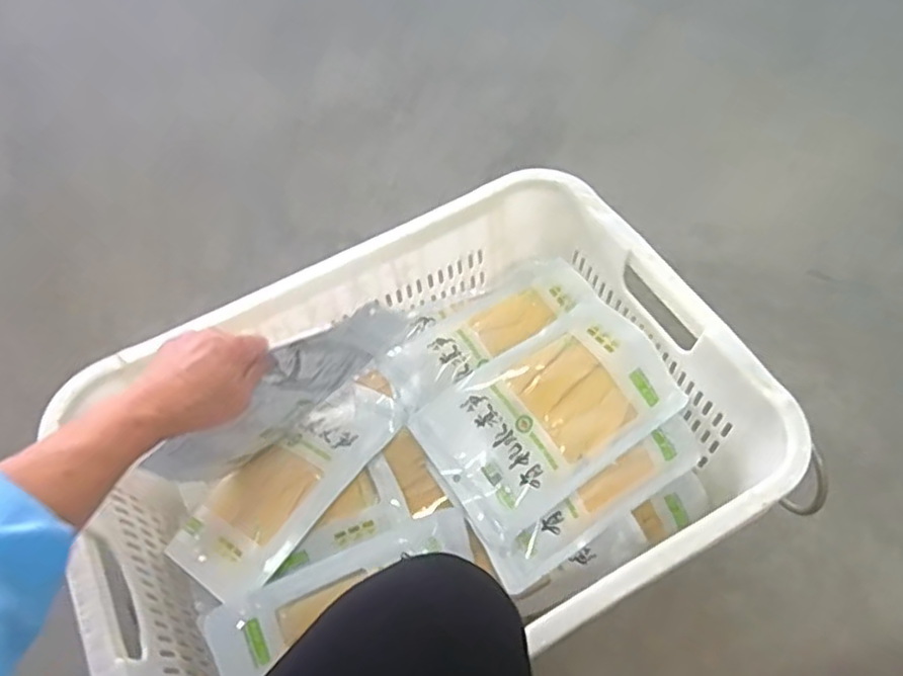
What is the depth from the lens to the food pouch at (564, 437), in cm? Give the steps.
Edge pixels: (449, 489), (648, 339)
True span across the view ≈ 25.2 cm
Span in pixels = √((648 − 449)² + (489 − 339)²) = 249 px
Focal length ≈ 700 px
Depth = focal length × true span ÷ span in pixels = 700 × 25.2 ÷ 249 = 70.8 cm
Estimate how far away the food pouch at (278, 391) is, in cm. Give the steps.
Edge pixels: (167, 479), (385, 305)
True span across the view ≈ 26.1 cm
Span in pixels = √((385 − 167)² + (479 − 305)²) = 279 px
Depth = focal length × true span ÷ span in pixels = 700 × 26.1 ÷ 279 = 65.5 cm
